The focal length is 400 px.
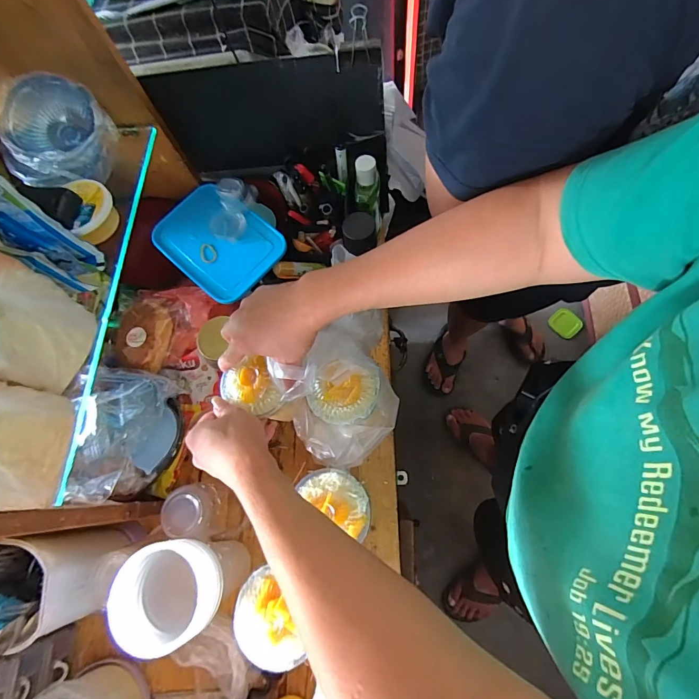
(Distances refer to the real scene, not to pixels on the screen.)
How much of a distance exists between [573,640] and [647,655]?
68 mm

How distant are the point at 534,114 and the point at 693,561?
303 mm

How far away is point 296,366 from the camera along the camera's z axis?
1.450ft

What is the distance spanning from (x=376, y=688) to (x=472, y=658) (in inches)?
2.57

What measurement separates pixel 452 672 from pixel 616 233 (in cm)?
30.2

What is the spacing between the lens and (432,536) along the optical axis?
4.421 ft

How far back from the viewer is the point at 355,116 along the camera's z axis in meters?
0.55

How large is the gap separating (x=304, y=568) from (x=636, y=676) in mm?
202

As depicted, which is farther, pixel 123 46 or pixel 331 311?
pixel 123 46

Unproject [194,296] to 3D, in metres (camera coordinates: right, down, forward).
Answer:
(-0.227, -0.080, 0.578)

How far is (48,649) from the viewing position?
545 millimetres

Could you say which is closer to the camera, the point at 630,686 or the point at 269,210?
the point at 630,686

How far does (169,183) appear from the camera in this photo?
0.63 metres

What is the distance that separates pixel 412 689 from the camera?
0.796 feet

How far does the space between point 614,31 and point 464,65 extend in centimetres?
9.8

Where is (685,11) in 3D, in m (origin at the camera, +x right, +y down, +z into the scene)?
(0.208, -0.210, 0.228)

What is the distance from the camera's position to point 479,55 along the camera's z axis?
27.5cm

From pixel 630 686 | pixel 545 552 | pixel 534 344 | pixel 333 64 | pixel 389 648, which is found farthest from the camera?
pixel 534 344

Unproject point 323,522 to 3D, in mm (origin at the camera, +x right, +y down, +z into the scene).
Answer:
(-22, 147, 352)

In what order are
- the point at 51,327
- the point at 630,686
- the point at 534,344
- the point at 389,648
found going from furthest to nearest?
the point at 534,344
the point at 51,327
the point at 389,648
the point at 630,686

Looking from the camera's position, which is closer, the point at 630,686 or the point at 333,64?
the point at 630,686

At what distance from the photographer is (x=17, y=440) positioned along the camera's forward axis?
317mm

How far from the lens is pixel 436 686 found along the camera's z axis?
24.2 cm
